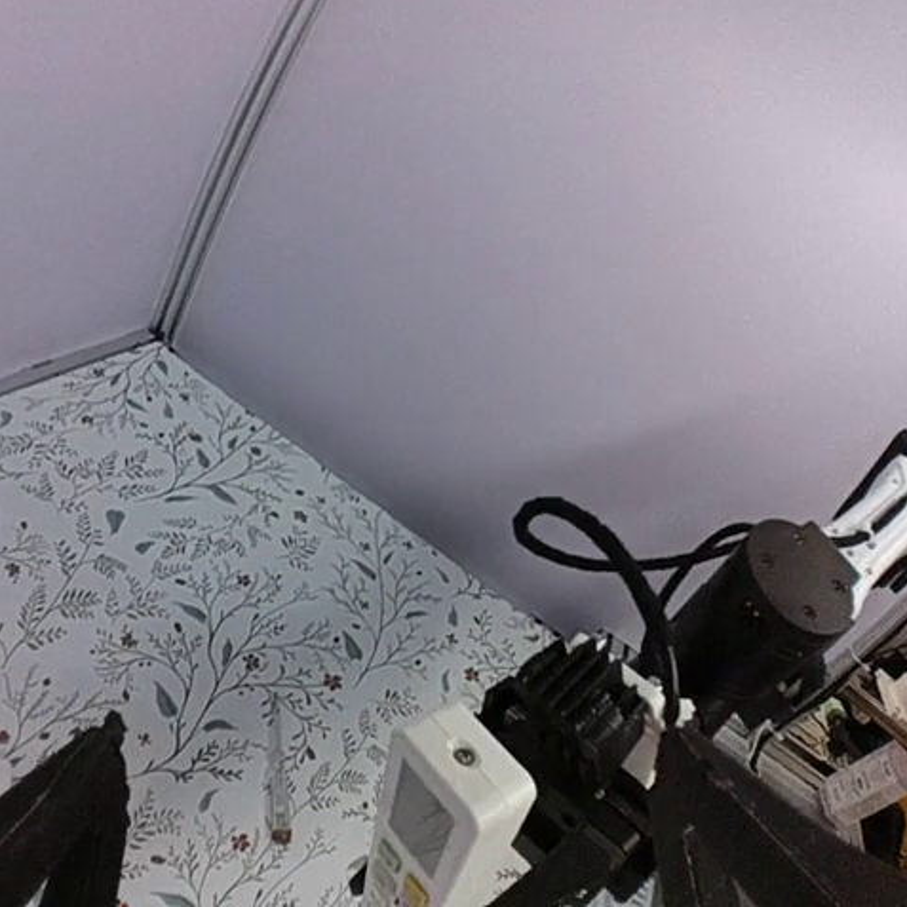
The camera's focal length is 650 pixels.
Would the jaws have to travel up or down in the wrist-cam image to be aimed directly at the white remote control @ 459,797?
down
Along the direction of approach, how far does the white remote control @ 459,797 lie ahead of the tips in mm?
~20 millimeters
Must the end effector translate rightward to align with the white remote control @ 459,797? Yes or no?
yes
